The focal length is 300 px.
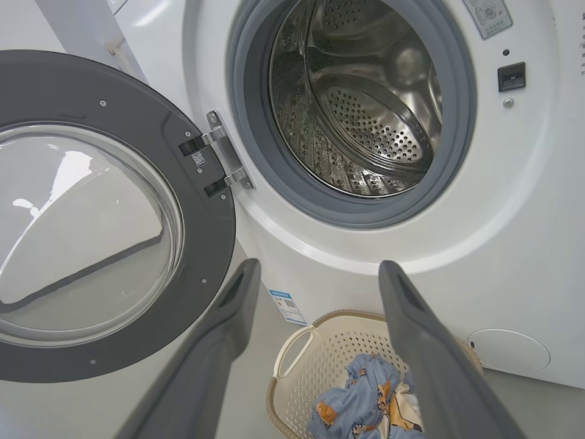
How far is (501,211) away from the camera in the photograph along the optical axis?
1.012ft

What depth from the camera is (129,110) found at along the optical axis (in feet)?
1.32

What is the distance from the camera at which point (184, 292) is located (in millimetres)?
500

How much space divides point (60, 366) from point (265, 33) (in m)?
0.55

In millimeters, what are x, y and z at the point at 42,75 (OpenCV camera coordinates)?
(-295, -170, 353)

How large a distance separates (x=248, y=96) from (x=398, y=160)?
40.9 centimetres

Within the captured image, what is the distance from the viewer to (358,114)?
2.237 feet

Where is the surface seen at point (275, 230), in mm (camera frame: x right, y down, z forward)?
(-30, 22, 542)

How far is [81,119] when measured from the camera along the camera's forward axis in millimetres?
380

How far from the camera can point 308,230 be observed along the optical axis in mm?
514

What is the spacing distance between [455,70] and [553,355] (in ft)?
1.26

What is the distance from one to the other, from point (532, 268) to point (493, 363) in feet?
0.68

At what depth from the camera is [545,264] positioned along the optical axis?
301 millimetres

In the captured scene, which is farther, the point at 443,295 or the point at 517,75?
the point at 443,295

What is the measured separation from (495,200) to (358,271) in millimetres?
231

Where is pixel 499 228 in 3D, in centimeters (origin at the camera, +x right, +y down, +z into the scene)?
(22.6, 1.0, 31.0)

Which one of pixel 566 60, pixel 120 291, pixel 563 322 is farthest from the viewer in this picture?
pixel 120 291

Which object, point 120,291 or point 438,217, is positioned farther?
point 120,291

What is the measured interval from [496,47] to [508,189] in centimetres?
14.0

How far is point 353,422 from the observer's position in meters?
0.41

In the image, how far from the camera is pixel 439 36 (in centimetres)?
25.5

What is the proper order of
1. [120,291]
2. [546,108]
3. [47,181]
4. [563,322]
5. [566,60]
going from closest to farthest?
[566,60] → [546,108] → [563,322] → [47,181] → [120,291]
